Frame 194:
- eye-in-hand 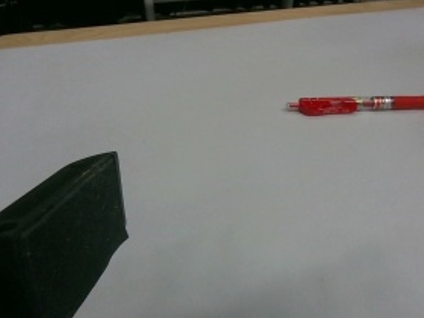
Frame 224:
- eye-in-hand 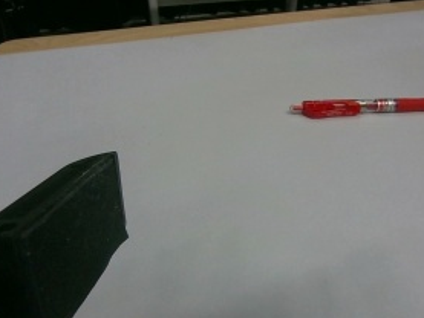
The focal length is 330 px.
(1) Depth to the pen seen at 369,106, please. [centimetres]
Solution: 27.5 cm
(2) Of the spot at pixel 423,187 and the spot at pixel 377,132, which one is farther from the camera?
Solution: the spot at pixel 377,132
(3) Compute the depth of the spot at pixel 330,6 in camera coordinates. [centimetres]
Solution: 241.6 cm
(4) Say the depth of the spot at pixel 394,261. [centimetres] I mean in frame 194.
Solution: 17.2 cm
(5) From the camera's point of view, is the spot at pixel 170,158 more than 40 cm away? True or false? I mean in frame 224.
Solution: false
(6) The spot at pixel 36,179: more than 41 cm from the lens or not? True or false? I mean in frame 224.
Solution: false
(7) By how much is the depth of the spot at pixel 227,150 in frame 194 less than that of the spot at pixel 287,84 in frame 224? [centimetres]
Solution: 7.4 cm
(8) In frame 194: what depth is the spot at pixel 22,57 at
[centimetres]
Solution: 35.9 cm
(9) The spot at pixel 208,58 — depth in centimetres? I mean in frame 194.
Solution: 35.6 cm
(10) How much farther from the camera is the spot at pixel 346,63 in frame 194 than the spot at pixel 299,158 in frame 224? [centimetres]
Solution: 10.9 cm
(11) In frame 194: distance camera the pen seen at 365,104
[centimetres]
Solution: 27.5 cm
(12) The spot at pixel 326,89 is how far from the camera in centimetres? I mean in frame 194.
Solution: 30.6 cm
